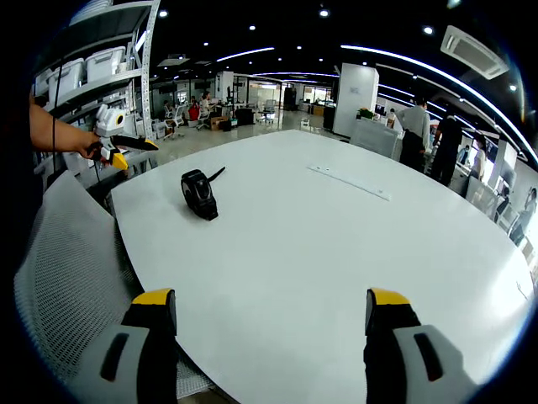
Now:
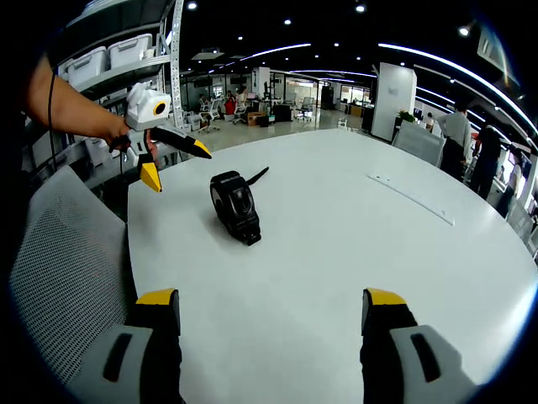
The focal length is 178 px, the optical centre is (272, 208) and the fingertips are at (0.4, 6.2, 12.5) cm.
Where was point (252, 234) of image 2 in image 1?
[211, 212]
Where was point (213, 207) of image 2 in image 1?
[183, 196]
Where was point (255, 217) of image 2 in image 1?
[213, 200]
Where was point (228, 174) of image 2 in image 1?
[193, 172]
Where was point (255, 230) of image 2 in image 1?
[214, 209]
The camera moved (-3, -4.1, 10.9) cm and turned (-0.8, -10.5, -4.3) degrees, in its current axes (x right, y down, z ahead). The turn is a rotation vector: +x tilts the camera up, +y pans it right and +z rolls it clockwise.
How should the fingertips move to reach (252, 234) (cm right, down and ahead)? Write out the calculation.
Match in image 1: (211, 212)
Lens distortion: small
With the camera's turn undone = (211, 212) rotated by (0.8, 10.5, 4.3) degrees = (246, 206)
Shift in y = 206 - 234 = -28 px
Pixels from centre = 206 - 208 = -2 px
Depth = (focal length · move down - pixels from centre · move ahead) / shift = (178 · (-4.1) - (-2) · 10.9) / (-28) = (-729.8 - (-21.8)) / (-28) = -708 / (-28) = 25.3 cm
Right of the camera ≈ -3.0 cm
Down from the camera ≈ 3.7 cm
From the fingertips = (right, down, depth) - fingertips = (-3.0, 3.7, 25.3) - (0.4, 6.2, 12.5) = (-3.4, -2.5, 12.8) cm
Between the fingers? no
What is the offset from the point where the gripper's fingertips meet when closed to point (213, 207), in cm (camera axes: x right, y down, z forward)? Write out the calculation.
Match in image 1: (183, 196)
Lens distortion: too large to triangulate
Estimated depth ≈ 33.1 cm
Right of the camera ≈ -11.6 cm
Down from the camera ≈ -0.2 cm
From the fingertips = (right, down, depth) - fingertips = (-11.6, -0.2, 33.1) - (0.4, 6.2, 12.5) = (-12.0, -6.4, 20.6) cm
Between the fingers? no
